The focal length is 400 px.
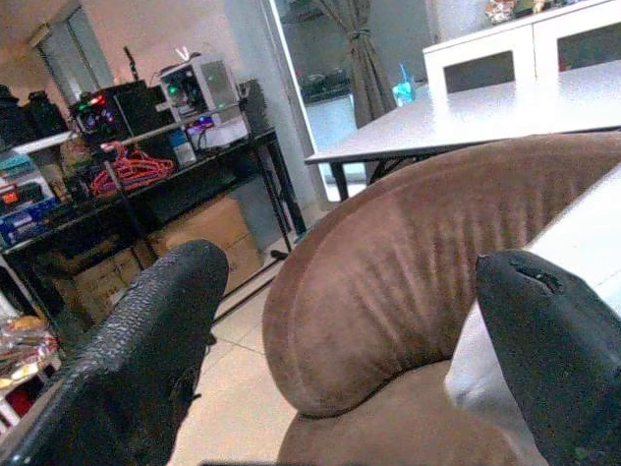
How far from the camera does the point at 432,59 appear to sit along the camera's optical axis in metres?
1.442

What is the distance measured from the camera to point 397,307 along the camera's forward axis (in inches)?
29.58

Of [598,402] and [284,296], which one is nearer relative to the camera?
[598,402]

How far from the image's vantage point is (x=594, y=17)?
1104 millimetres

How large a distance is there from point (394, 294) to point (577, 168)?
0.367 metres

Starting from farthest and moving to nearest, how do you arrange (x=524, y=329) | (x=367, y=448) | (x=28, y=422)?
1. (x=367, y=448)
2. (x=524, y=329)
3. (x=28, y=422)

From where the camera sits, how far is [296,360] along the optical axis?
694mm

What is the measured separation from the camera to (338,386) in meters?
0.717

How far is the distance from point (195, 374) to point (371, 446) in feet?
2.132

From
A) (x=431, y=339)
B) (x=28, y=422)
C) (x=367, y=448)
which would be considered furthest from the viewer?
(x=431, y=339)

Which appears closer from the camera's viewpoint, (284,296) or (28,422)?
(28,422)

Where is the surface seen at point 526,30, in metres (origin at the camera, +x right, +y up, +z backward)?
(0.668, 0.625, -1.220)

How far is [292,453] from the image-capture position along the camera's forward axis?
69.9 centimetres

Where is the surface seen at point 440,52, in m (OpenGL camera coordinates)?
(0.466, 0.644, -1.415)

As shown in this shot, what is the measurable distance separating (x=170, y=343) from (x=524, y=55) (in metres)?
1.492

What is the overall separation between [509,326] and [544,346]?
13 millimetres

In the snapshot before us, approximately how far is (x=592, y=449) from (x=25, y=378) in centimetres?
185.4

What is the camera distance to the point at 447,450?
23.06 inches

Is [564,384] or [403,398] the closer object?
[564,384]

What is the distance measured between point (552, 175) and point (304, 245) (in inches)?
17.64

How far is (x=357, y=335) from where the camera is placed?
0.729 meters

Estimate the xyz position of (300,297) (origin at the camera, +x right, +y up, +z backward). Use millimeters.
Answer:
(-18, -115, -712)

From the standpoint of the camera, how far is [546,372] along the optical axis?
7.2cm
